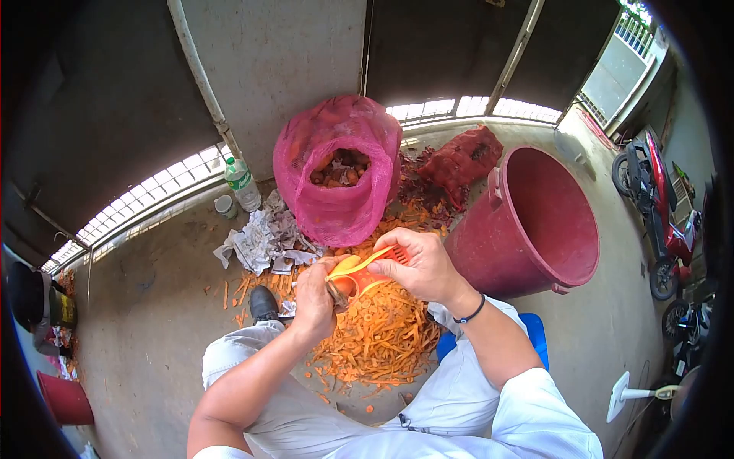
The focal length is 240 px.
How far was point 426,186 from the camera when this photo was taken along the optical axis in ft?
3.61

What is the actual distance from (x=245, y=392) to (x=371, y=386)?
2.114 ft

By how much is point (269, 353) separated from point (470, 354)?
35.4 centimetres

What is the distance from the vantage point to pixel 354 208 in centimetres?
74.6

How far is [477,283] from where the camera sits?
71.7 cm

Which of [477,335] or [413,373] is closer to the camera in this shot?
[477,335]

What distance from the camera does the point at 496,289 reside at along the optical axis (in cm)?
63.9

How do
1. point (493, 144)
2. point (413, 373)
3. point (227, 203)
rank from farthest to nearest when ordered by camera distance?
point (493, 144)
point (227, 203)
point (413, 373)

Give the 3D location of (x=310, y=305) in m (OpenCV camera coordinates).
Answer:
(-0.069, 0.094, 0.289)

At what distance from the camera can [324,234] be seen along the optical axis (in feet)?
2.60

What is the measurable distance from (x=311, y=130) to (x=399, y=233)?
21.89 inches

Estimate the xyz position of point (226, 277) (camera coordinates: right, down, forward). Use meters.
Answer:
(-0.575, 0.185, 0.856)

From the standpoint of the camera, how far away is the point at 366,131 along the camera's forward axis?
2.127 ft

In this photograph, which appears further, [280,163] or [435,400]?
[280,163]

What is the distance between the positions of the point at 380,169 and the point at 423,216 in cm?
46.4

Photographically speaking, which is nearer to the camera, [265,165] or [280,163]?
[280,163]

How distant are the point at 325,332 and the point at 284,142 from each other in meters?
0.58

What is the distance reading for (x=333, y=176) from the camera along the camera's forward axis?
0.75 m

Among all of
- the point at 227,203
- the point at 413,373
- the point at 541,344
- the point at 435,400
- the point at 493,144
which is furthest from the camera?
the point at 493,144

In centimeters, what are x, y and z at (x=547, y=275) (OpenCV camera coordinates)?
(42.0, 9.7, 41.0)

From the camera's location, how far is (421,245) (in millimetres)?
280

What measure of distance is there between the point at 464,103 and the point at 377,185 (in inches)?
42.88

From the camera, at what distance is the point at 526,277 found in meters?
0.49
